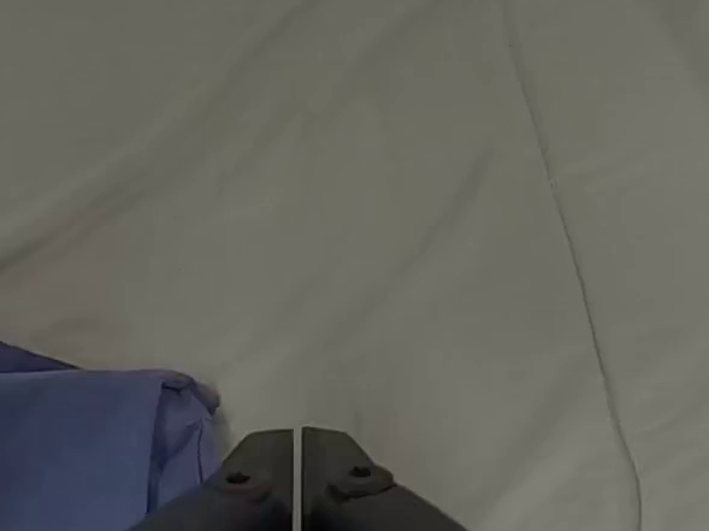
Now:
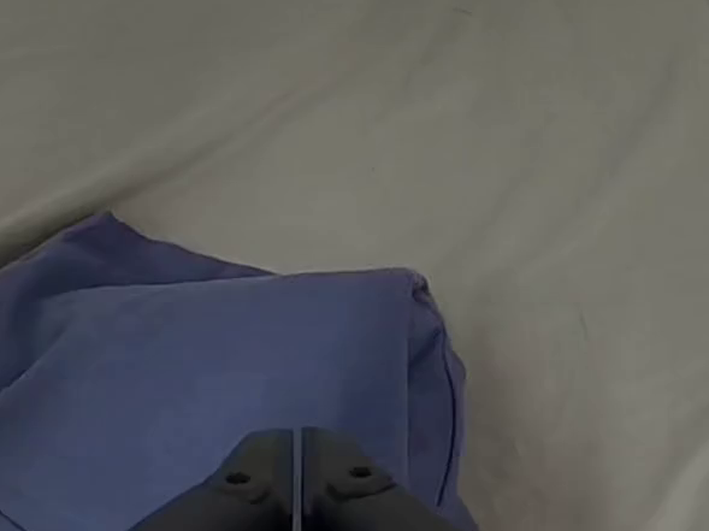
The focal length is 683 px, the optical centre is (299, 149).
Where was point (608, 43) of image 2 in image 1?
[419, 148]
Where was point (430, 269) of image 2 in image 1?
[212, 367]
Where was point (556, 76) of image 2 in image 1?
[363, 181]
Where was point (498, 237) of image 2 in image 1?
[286, 336]
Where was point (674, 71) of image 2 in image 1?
[481, 173]
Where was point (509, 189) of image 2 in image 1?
[302, 291]
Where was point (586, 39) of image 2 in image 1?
[398, 143]
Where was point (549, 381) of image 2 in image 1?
hidden
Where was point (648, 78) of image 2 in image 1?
[453, 181]
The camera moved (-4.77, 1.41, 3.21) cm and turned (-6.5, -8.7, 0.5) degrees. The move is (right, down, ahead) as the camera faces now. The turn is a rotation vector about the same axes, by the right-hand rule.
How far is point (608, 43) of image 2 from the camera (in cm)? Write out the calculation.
Match in image 1: (419, 148)
Lens distortion: too large to triangulate
Depth: about 40.0 cm
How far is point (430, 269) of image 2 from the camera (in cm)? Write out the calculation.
Match in image 1: (212, 367)
Lens distortion: too large to triangulate
Depth: about 30.0 cm
